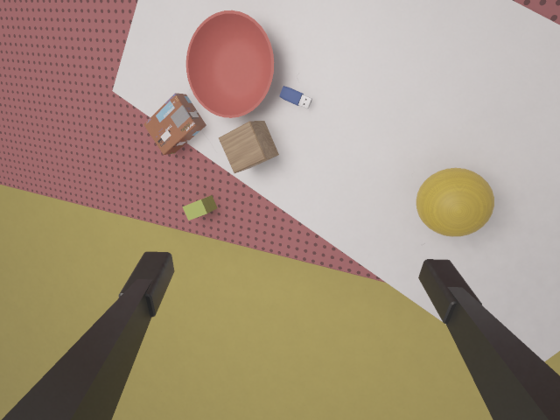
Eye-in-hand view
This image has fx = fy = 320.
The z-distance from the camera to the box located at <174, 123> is 40.3 cm.
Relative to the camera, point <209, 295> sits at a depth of 134.5 cm.
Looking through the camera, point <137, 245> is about 141.0 cm away.
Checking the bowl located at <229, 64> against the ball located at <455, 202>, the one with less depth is the ball.
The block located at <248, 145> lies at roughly 35.5 cm from the camera.
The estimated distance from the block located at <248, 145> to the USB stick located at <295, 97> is 7.5 cm.
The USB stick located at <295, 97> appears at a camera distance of 35.9 cm.
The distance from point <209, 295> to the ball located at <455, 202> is 121.3 cm.
